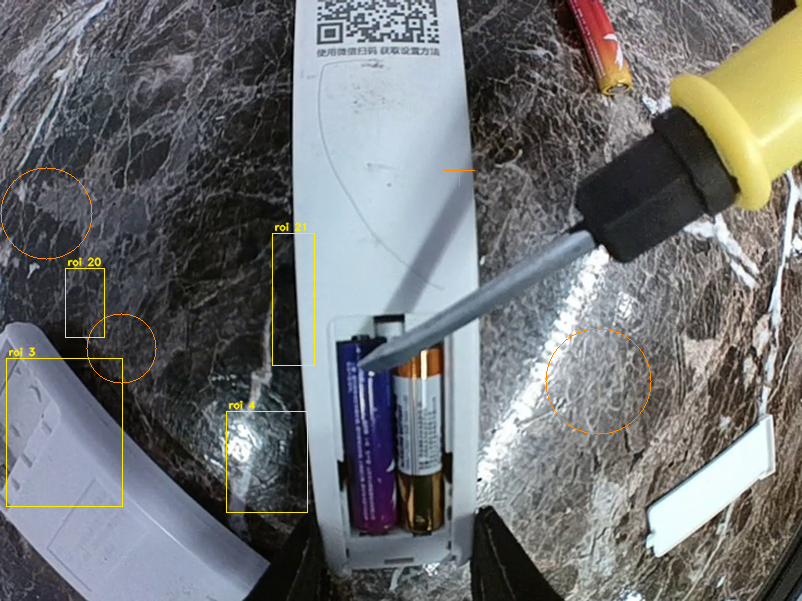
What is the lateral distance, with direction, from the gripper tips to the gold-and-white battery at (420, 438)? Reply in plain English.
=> I need to move sideways to line up with the gold-and-white battery at (420, 438), and the move is 0.4 cm right.
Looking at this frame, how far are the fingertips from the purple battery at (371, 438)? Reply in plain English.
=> The distance separating the purple battery at (371, 438) from the fingertips is 2.8 cm.
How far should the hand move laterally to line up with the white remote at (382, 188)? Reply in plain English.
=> The side offset from the fingertips to the white remote at (382, 188) works out to 0.4 cm left.
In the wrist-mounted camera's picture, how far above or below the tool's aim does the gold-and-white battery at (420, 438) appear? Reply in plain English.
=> Viewed through the wrist-mounted camera, the gold-and-white battery at (420, 438) is displaced vertically from the gripper's boresight by 2.7 cm up.
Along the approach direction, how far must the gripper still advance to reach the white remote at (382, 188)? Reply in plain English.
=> To be level with the white remote at (382, 188), the gripper must still advance 1.8 cm.
